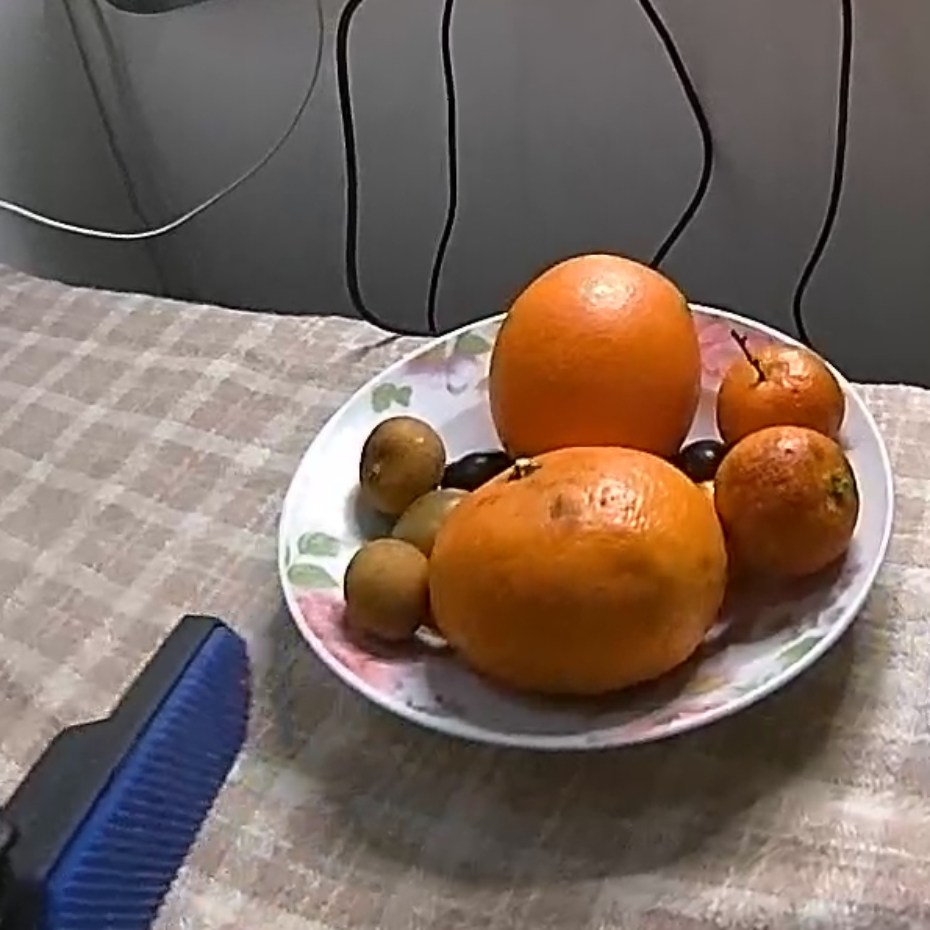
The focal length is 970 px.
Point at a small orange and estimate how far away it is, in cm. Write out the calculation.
Position in the image: (782, 483)
Endpoints: (765, 429), (809, 574)
Span in pixels = √((809 - 765)² + (574 - 429)²) = 152 px
Real span ≈ 3.9 cm
Depth = focal length × real span / span in pixels = 970 × 3.9 / 152 = 24.9 cm
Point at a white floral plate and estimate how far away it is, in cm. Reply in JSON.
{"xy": [765, 640], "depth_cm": 23.5}
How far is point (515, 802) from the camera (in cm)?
22.9
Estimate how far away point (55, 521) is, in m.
0.332
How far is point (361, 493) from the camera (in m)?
0.296
